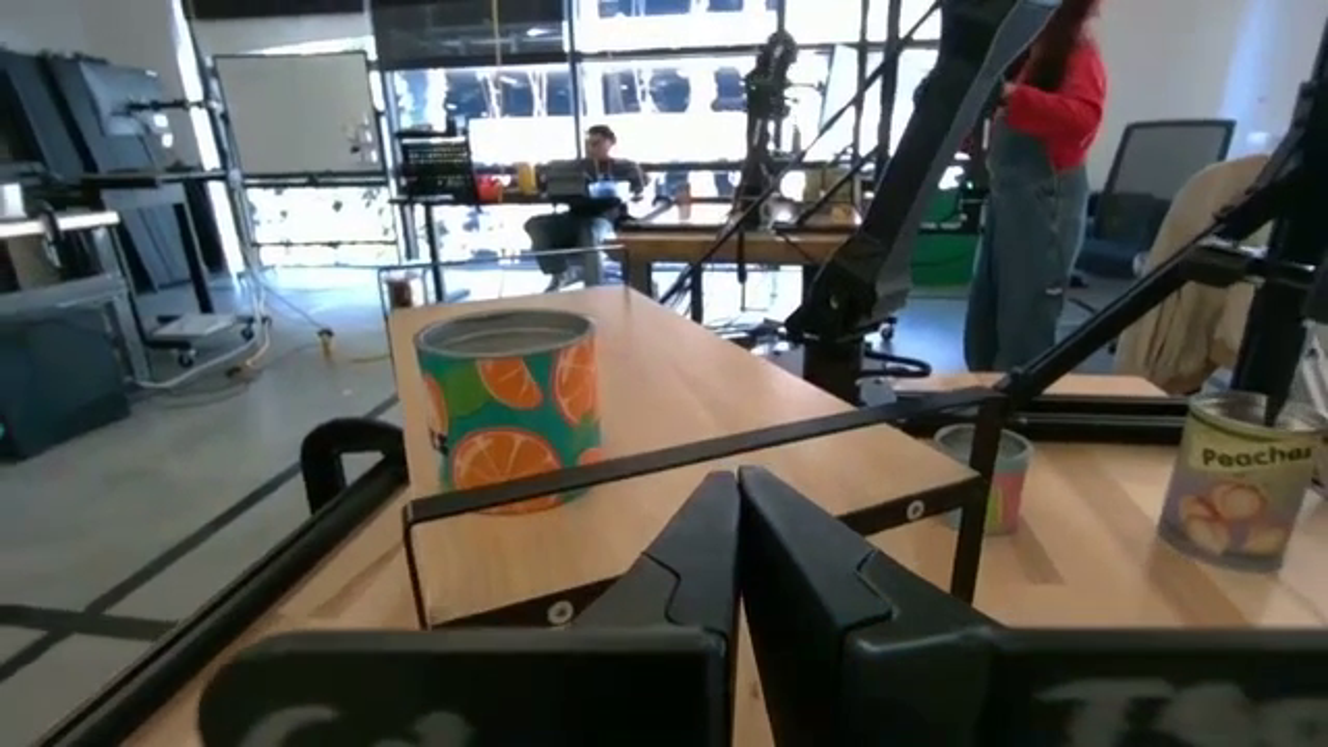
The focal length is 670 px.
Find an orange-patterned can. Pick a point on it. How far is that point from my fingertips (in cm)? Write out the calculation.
Where the fingertips would meet: pixel (732, 497), depth: about 11.0 cm
Orange-patterned can: pixel (509, 405), depth: about 22.1 cm
Ahead = object depth - fingertip depth = 22.1 - 11.0 = 11.1 cm
Right of the fingertips: about -6.3 cm
Down from the fingertips: about -1.1 cm
Total distance = sqrt(ahead^2 + right^2 + down^2) = sqrt(11.1^2 + (-6.3)^2 + (-1.1)^2) = 12.8 cm
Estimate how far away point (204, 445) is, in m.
2.568
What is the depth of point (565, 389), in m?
0.229
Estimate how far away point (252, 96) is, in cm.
396.4
